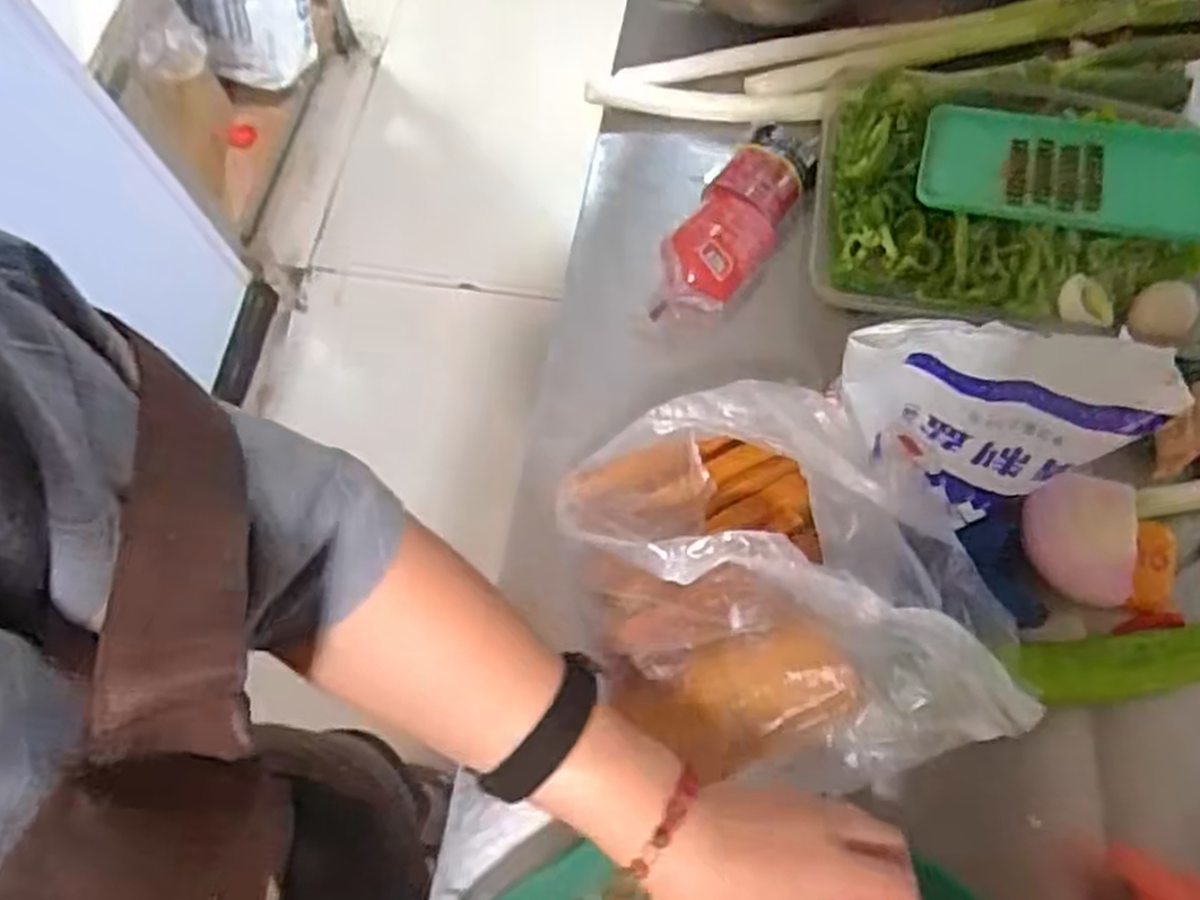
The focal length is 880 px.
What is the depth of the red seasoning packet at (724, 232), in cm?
68.8
